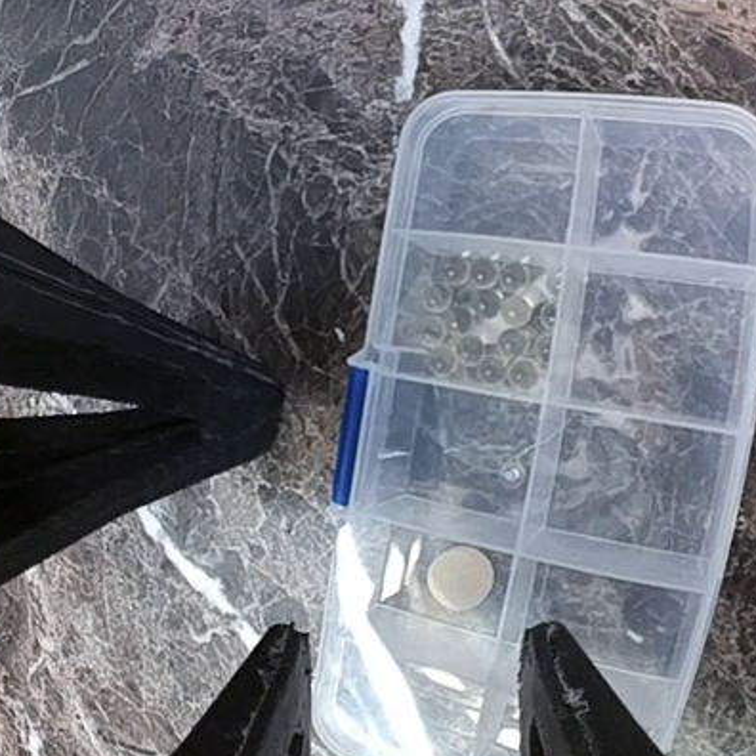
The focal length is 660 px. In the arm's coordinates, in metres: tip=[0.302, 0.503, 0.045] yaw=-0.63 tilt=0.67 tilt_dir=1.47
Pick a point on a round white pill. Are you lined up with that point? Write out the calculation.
Round white pill: pixel (462, 573)
Going straight down, the gripper lands at: (472, 602)
Error right in the image ≈ -0.002 m
Error up in the image ≈ 0.006 m
Image right, in the arm's axes = (cos(yaw), sin(yaw)) = (cos(-0.63), sin(-0.63)) = (0.808, -0.589)
Image up, in the arm's axes = (-sin(yaw), cos(yaw)) = (0.589, 0.808)
Move = error right × image right + error up × image up = -0.002 × (0.808, -0.589) + 0.006 × (0.589, 0.808) = (0.002, 0.006) m
Target = tip + move = (0.302, 0.503) + (0.002, 0.006) = (0.304, 0.509) m
Distance to move = √(0.002² + 0.006²) = 0.006 m
Lined up (within 0.02 m)? 0.006 < 0.02, so yes
